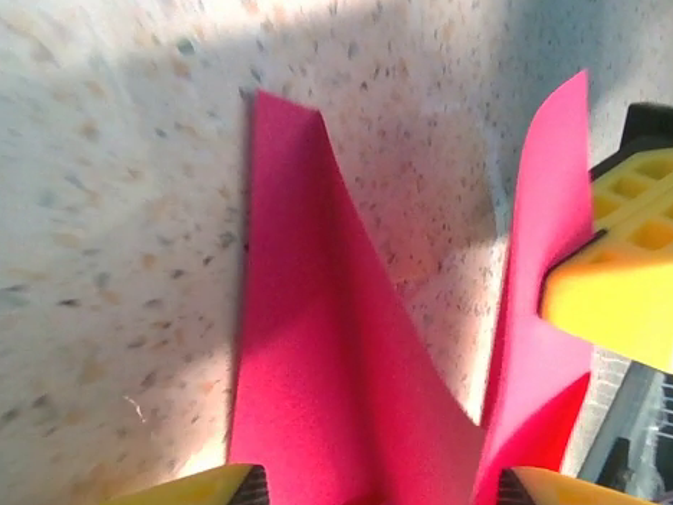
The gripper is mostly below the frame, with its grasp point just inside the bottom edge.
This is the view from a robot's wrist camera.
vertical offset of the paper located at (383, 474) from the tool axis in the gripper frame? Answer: Go 38 millimeters down.
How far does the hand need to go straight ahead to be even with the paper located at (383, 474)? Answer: 42 millimeters in the pointing direction.
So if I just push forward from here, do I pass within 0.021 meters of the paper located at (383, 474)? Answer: no
